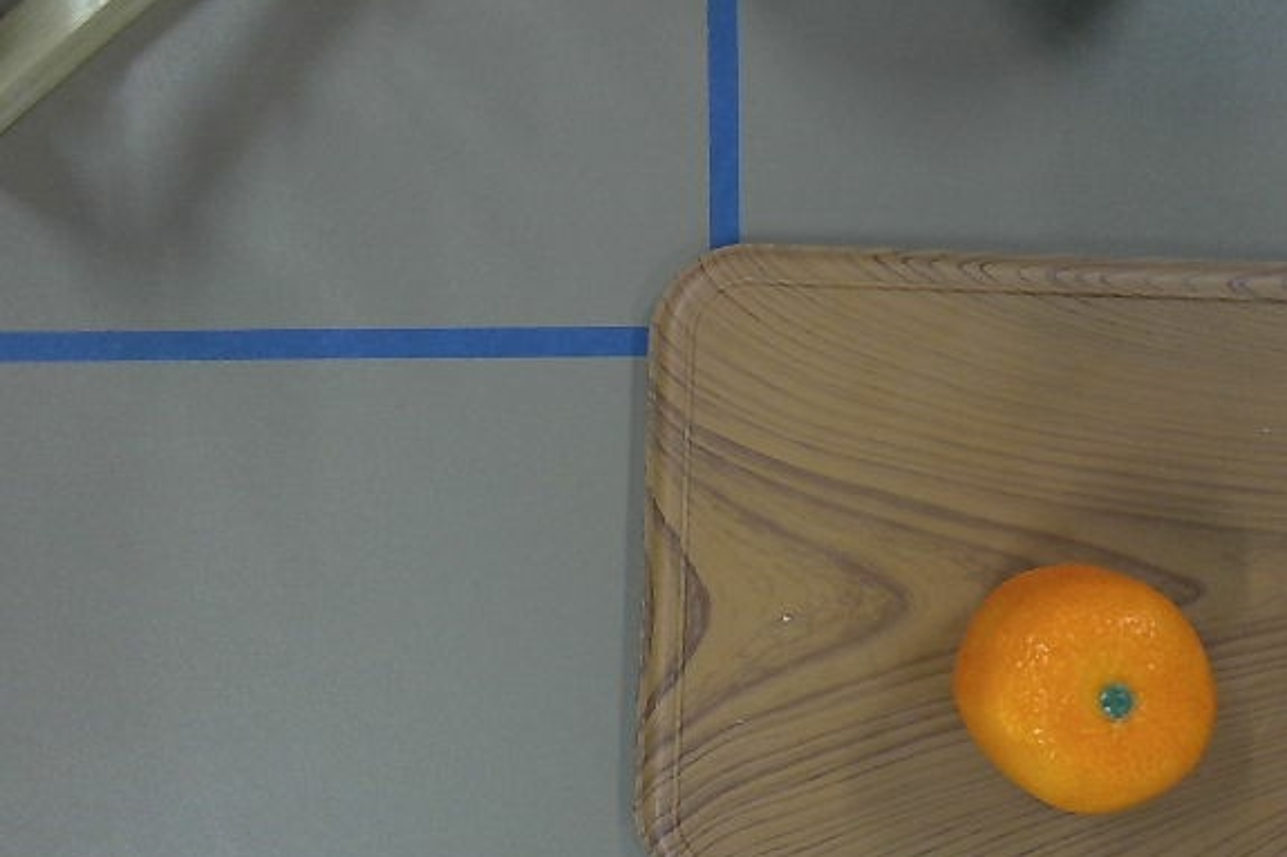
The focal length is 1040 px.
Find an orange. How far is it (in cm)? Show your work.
Location: (1086, 688)
Endpoints: (1026, 571), (1141, 801)
Size in pixels = √((1141 - 1026)² + (801 - 571)²) = 257 px
Actual size ≈ 7.1 cm
Depth = focal length · actual size / size in pixels = 1040 · 7.1 / 257 = 28.7 cm
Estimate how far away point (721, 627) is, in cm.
34.0
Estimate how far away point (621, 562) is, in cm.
34.6
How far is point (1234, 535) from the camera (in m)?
0.34
